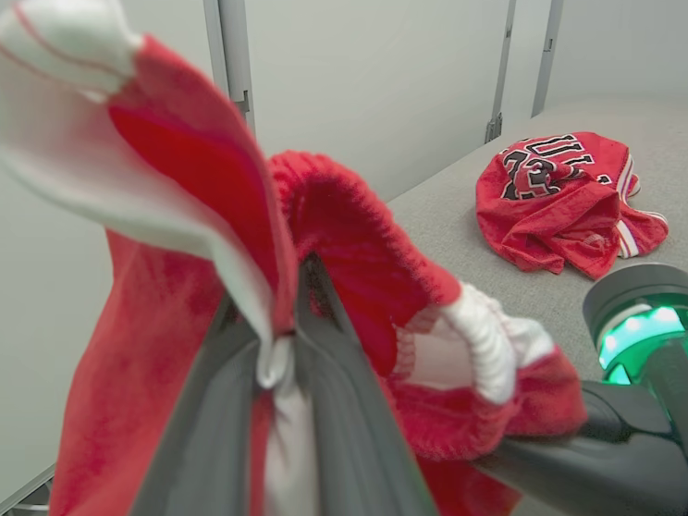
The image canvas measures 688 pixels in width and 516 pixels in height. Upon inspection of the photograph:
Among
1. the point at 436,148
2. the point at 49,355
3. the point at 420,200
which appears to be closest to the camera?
the point at 49,355

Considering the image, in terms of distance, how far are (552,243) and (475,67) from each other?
103.1 centimetres

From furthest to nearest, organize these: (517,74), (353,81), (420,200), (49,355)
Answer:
(517,74) > (353,81) > (420,200) > (49,355)

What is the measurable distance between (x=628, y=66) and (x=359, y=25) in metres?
0.882

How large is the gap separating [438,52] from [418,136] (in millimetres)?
214

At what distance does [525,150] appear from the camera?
534mm

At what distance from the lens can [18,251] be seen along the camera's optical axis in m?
0.484

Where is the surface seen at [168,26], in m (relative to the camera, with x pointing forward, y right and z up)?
(0.549, -0.226, 0.302)

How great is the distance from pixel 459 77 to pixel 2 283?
1.207 m

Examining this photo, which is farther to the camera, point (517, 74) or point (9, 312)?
point (517, 74)

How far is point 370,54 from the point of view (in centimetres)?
92.4

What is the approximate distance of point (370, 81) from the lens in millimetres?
955

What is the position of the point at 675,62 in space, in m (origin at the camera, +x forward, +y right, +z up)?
(1.207, 0.850, 0.503)

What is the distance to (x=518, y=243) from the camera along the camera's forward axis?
1.663 ft

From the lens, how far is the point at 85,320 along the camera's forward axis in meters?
0.581

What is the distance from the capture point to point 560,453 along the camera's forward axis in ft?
0.411

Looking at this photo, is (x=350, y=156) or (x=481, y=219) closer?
(x=481, y=219)

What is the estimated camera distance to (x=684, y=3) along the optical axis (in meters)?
1.137

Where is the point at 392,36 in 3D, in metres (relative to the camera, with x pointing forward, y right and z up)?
(0.968, 0.105, 0.478)

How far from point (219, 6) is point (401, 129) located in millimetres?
601

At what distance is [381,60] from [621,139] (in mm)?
476

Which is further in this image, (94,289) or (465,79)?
(465,79)

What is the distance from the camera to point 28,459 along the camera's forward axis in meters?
0.572
